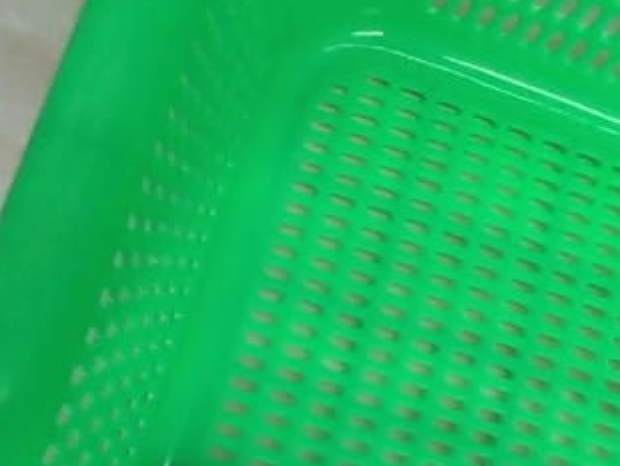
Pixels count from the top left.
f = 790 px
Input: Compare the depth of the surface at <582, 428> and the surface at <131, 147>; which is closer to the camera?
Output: the surface at <131, 147>
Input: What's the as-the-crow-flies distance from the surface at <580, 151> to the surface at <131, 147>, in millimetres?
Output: about 166 millimetres
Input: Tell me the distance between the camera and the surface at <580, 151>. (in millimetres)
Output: about 256 millimetres
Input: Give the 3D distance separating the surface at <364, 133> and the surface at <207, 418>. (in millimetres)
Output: about 96 millimetres
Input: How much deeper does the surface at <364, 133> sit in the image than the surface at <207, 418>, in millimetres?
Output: about 32 millimetres
